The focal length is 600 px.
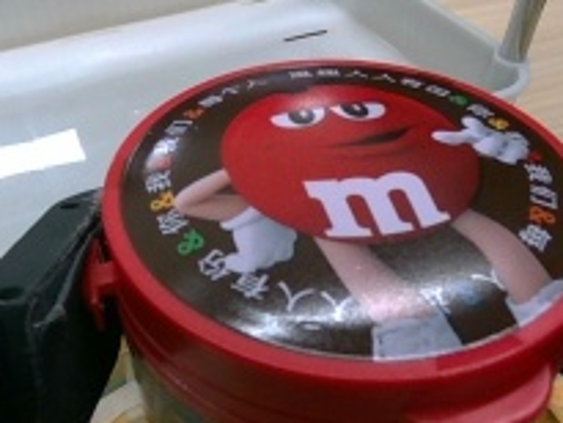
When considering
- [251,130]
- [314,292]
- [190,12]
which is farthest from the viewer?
[190,12]

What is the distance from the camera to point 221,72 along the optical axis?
325mm

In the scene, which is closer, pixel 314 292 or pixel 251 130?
pixel 314 292

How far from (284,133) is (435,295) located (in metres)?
0.035

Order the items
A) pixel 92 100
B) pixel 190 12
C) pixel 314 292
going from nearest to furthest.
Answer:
1. pixel 314 292
2. pixel 92 100
3. pixel 190 12

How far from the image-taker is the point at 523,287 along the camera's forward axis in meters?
0.066

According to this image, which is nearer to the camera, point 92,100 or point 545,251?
point 545,251

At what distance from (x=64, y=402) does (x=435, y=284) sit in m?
0.047

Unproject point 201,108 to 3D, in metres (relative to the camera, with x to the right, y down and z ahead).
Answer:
(-0.013, -0.016, 0.094)

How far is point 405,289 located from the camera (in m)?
0.065

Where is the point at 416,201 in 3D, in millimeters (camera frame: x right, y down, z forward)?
(17, -1, 76)

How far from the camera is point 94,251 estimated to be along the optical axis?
83 millimetres

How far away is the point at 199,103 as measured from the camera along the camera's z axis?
9.5cm

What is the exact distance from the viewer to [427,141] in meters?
0.087

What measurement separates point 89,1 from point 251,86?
28.2 centimetres

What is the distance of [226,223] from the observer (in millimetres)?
73

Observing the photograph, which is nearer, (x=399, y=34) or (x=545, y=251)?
(x=545, y=251)

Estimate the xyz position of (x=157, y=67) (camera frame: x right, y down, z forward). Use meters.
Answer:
(-0.068, -0.080, 0.327)

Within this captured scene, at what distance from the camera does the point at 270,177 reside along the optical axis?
0.080 metres

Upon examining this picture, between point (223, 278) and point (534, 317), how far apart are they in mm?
33

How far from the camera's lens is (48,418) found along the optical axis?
0.070 meters

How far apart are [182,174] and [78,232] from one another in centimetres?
1.6
